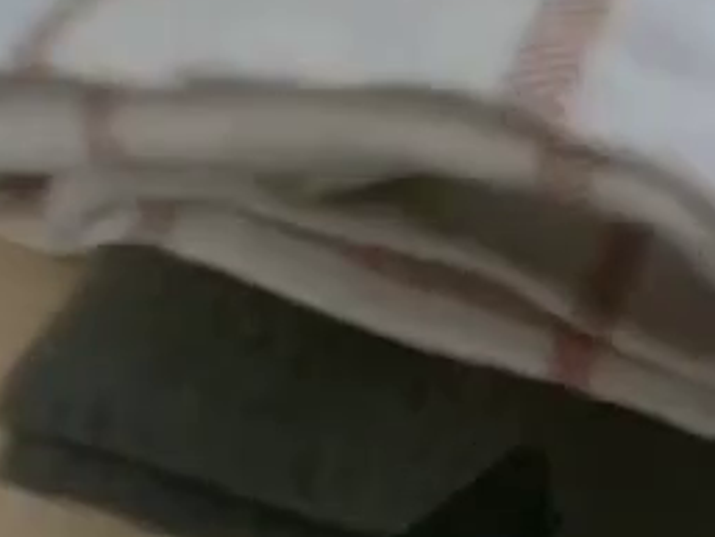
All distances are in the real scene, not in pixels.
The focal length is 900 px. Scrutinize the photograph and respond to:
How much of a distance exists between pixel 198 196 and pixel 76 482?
0.057 meters

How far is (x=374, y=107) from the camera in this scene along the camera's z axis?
11.2cm

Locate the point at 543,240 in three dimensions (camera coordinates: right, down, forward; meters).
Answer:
(0.024, -0.004, 0.113)

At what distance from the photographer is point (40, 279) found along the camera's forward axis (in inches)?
6.88

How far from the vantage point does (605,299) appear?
0.367 ft

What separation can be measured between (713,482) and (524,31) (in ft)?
0.253

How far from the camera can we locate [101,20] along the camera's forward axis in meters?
0.128

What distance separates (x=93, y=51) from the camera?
125 mm

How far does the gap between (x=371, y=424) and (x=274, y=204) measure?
45 mm

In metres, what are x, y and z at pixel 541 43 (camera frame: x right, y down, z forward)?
(0.022, -0.028, 0.110)

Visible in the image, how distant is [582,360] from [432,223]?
2.7cm

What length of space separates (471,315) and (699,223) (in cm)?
3.4

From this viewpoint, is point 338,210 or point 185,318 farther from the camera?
point 185,318

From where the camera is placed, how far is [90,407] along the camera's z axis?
0.533 ft

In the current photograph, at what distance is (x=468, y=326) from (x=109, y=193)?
5.2 centimetres

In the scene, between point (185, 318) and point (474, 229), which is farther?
point (185, 318)

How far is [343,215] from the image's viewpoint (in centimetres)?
12.3

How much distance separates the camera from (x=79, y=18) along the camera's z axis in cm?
13.0

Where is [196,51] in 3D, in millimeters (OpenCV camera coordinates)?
(-19, -26, 120)

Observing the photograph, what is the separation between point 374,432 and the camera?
15.1cm

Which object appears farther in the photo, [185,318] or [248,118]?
[185,318]
